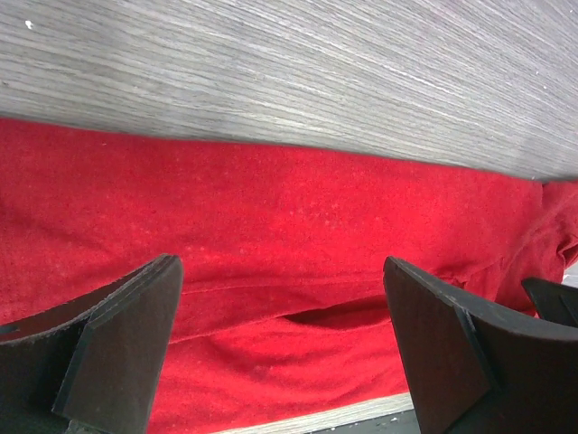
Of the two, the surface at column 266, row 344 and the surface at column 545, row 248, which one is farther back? surface at column 545, row 248
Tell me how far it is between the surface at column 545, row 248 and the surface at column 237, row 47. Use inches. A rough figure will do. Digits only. 16
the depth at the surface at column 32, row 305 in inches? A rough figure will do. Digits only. 7
